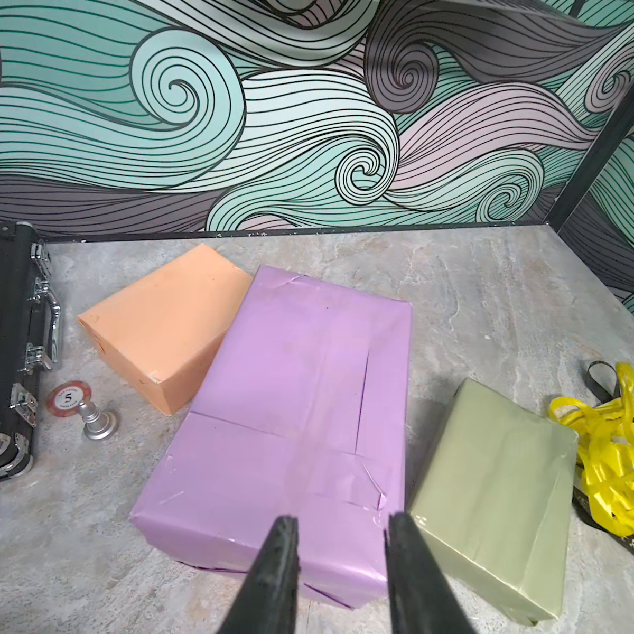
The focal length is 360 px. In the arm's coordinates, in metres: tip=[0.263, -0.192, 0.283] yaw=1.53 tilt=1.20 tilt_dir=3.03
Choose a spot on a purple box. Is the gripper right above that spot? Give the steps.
Purple box: at (297, 394)
Spot straight below the gripper: (285, 615)
Error right in the image ~ -0.010 m (measured parallel to the ground, though from here the point appears right of the landing spot)
Error up in the image ~ 0.121 m
Image right, in the arm's axes = (cos(yaw), sin(yaw)) = (cos(1.53), sin(1.53)) = (0.041, 0.999)
Image up, in the arm's axes = (-sin(yaw), cos(yaw)) = (-0.999, 0.041)
Move = error right * image right + error up * image up = -0.010 * (0.041, 0.999) + 0.121 * (-0.999, 0.041) = (-0.121, -0.005) m
New position = tip + move = (0.263, -0.192) + (-0.121, -0.005) = (0.142, -0.197) m
Distance to move = sqrt((-0.121)**2 + (-0.005)**2) = 0.121 m
Lined up (within 0.02 m)? 0.121 >= 0.02, so no
